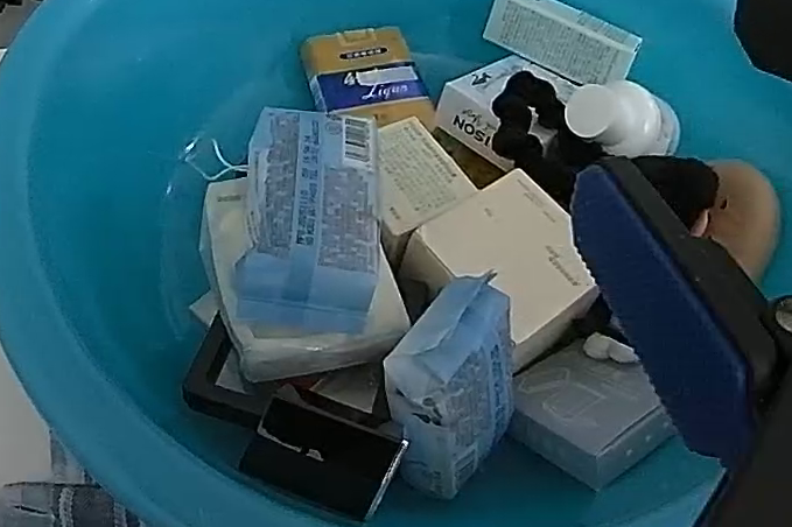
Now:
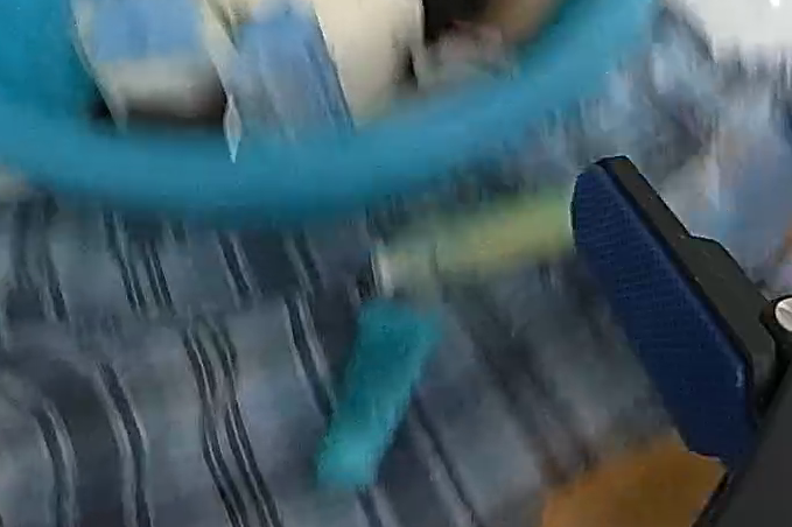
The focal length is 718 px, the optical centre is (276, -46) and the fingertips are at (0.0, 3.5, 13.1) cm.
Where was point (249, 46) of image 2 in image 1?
[426, 329]
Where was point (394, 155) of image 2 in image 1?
out of view
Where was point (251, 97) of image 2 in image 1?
[416, 395]
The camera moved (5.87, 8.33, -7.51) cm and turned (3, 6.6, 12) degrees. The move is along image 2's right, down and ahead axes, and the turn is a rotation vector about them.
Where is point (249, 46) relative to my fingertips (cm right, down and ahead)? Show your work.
In image 1: (426, 329)
Lens distortion: too large to triangulate
Depth ≈ 25.3 cm
Right of the camera = (x - centre x) * depth / focal length = (249 - 276) * 25.3 / 718 = -1.0 cm
Down from the camera = (y - centre y) * depth / focal length = (46 - (-46)) * 25.3 / 718 = 3.2 cm
Offset = (right, down, depth) - fingertips = (-1.0, 3.2, 25.3) - (0.0, 3.5, 13.1) = (-1.0, -0.3, 12.2) cm
Would the fingertips close on that exact spot? no
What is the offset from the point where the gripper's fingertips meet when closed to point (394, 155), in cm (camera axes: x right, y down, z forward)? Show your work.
In image 1: out of view, so can't triangulate
Depth ≈ 18.4 cm
Right of the camera ≈ 3.1 cm
Down from the camera ≈ 5.4 cm
Offset = (right, down, depth) - fingertips = (3.1, 5.4, 18.4) - (0.0, 3.5, 13.1) = (3.1, 1.9, 5.3) cm
Would the fingertips close on that exact spot? no
